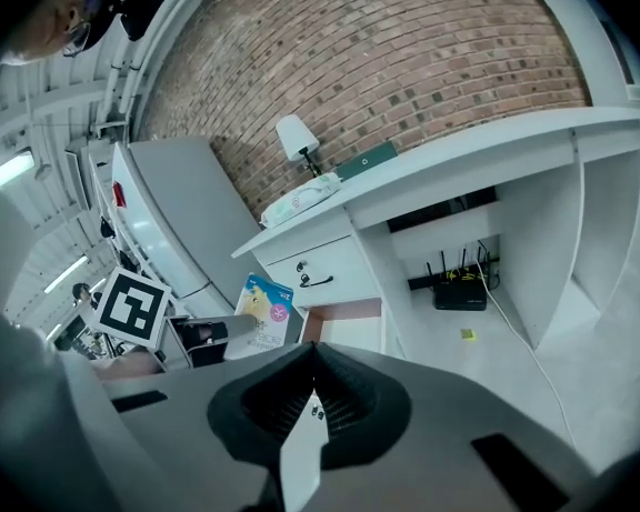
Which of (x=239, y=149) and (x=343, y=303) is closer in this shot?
(x=343, y=303)

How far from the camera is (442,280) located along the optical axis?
2.845ft

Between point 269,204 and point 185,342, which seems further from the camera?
point 269,204

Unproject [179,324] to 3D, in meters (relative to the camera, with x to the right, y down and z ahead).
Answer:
(-0.145, 0.072, 0.135)

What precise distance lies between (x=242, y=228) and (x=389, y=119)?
990 millimetres

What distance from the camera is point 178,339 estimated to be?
0.403ft

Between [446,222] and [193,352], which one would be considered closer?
[193,352]

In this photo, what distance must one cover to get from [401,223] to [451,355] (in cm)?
67.7

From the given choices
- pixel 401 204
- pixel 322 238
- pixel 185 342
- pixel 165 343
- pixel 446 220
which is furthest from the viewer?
pixel 446 220

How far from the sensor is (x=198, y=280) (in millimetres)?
675

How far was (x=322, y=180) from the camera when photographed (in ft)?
1.070

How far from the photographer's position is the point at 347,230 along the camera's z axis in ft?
1.195

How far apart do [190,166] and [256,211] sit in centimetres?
51.8

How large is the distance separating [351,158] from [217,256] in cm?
84.9

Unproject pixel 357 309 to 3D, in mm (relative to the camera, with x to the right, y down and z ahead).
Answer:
(125, 178, 543)

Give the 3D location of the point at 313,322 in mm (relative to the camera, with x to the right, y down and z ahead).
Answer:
(-23, 262, 634)

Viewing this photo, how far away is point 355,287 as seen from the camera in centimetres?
44.0

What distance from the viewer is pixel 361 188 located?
250 millimetres

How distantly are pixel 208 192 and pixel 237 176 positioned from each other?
281mm

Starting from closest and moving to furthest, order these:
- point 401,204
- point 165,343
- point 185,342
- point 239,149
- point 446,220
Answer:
1. point 165,343
2. point 185,342
3. point 401,204
4. point 446,220
5. point 239,149

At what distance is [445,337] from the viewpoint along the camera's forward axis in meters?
0.636

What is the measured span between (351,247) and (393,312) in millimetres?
257

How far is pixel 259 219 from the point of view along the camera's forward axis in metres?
1.153
